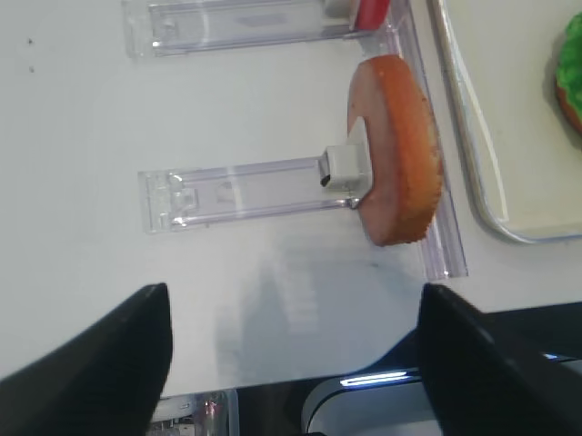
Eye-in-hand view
Need the farther of the surface at (235, 248) and the surface at (133, 391) from the camera.
=> The surface at (235, 248)
For this photo, is the surface at (275, 256) or the surface at (85, 349) closer to the camera?
=> The surface at (85, 349)
whats closer to the camera the surface at (398, 83) or the surface at (487, 144)
=> The surface at (398, 83)
Based on this photo, what's the distance between the surface at (487, 144) and the surface at (333, 203) (inches)?
=> Around 4.3 in
How far into the scene is the surface at (333, 203), counting from the camera (inches)?
=> Around 10.8 in
What's the 3D distance the surface at (85, 349) to the surface at (398, 83) (inches)?
=> Around 6.1 in
